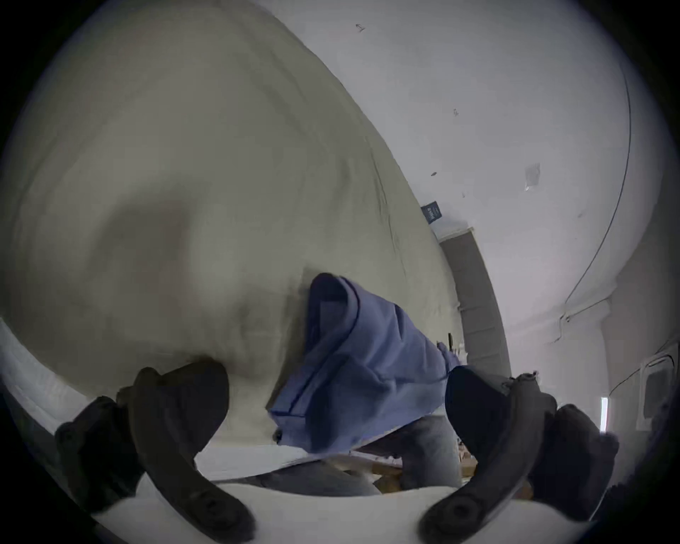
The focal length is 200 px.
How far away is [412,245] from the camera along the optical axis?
0.50m

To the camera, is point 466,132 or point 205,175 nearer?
point 205,175

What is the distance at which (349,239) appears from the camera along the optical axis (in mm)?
221

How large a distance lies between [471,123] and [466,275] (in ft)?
3.31

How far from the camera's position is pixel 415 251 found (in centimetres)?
52.2

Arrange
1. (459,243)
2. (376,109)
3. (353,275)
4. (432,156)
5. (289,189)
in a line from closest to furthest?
1. (289,189)
2. (353,275)
3. (376,109)
4. (432,156)
5. (459,243)

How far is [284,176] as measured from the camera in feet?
0.50

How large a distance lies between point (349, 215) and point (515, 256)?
7.955ft

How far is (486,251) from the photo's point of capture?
1684 mm

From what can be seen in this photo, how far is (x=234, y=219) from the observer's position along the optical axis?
10.8cm

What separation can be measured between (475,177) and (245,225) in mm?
1510

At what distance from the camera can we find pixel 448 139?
902 millimetres

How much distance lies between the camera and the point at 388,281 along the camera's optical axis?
0.958 feet

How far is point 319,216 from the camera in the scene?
182 mm

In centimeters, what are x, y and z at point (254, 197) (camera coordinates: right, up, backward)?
(-5.9, 5.2, -12.2)

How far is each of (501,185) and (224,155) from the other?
1.67 m

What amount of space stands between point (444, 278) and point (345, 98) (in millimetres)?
980

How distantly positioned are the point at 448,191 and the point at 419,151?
0.39 metres

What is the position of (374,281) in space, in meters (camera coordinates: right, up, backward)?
(0.042, -0.011, -0.248)

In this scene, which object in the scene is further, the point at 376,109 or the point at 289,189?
the point at 376,109

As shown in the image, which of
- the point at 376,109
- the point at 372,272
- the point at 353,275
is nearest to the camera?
the point at 353,275

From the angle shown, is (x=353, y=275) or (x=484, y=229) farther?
(x=484, y=229)

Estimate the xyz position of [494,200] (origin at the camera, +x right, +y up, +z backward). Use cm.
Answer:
(118.6, 56.1, -118.7)
